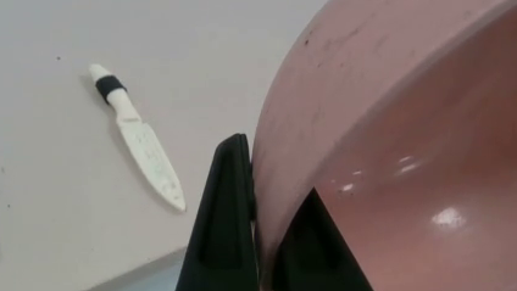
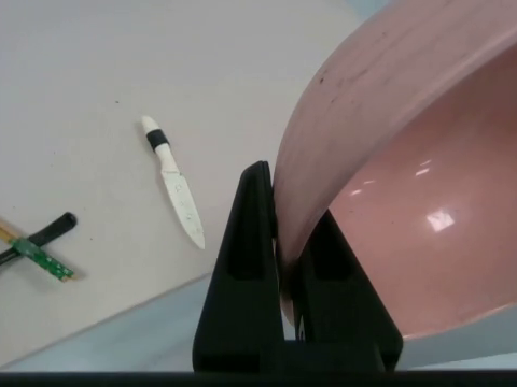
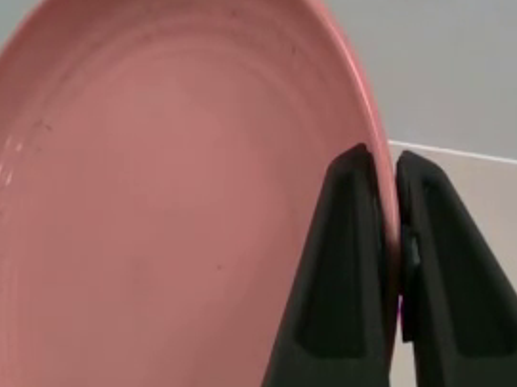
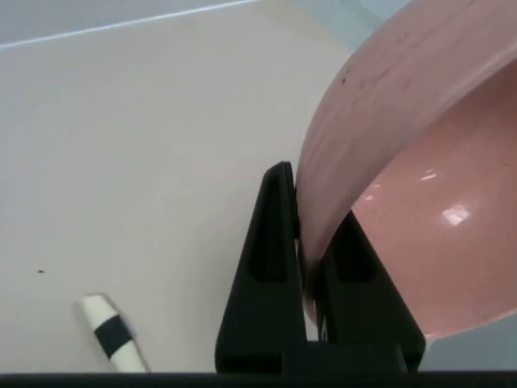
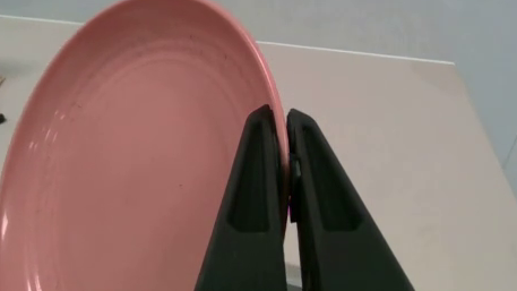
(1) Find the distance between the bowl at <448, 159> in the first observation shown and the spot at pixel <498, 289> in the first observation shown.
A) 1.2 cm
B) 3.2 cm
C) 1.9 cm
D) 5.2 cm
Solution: D) 5.2 cm
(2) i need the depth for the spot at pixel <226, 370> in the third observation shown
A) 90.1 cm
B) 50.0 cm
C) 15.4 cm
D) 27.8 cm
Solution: C) 15.4 cm
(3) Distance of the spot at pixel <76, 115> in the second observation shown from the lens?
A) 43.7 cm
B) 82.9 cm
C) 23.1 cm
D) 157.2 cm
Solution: A) 43.7 cm
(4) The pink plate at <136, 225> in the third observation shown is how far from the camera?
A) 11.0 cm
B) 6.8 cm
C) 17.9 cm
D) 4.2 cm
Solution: C) 17.9 cm
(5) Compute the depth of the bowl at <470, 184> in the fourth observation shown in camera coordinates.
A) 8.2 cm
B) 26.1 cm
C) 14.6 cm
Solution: C) 14.6 cm
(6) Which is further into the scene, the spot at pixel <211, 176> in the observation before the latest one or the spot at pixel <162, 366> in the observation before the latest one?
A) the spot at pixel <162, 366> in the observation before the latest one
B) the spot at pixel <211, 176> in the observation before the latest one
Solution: B) the spot at pixel <211, 176> in the observation before the latest one
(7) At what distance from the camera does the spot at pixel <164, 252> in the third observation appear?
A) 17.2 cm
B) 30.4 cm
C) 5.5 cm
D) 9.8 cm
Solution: A) 17.2 cm
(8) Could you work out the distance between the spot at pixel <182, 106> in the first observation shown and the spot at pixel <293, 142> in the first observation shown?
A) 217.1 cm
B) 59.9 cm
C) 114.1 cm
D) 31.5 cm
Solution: D) 31.5 cm
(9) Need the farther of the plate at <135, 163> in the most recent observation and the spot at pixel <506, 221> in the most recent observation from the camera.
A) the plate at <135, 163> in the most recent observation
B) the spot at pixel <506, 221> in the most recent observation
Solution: B) the spot at pixel <506, 221> in the most recent observation
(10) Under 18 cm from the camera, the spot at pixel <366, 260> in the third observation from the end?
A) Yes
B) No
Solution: A) Yes
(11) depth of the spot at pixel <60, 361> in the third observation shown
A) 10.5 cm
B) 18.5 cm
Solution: B) 18.5 cm
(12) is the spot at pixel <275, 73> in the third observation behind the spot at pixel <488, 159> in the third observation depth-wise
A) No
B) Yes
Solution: A) No
